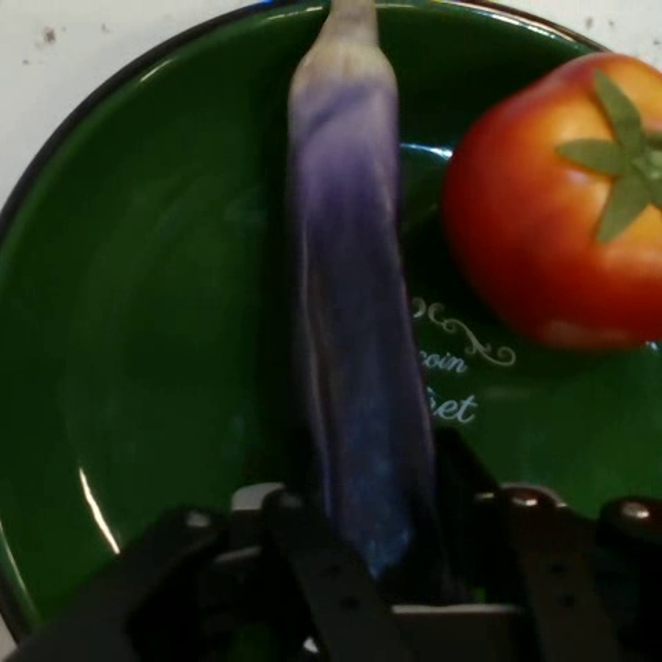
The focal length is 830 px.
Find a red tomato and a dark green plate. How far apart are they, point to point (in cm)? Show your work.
Red tomato: pixel (550, 206), depth ≈ 19.6 cm
Dark green plate: pixel (124, 360), depth ≈ 22.8 cm
Offset across the image ≈ 11.0 cm
Depth offset = 22.8 - 19.6 = 3.2 cm
Total distance = √(offset across the image² + depth offset²) = √(11.0² + 3.2²) = 11.5 cm
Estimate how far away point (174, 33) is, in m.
0.27
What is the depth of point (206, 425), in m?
0.23
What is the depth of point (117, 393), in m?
0.23
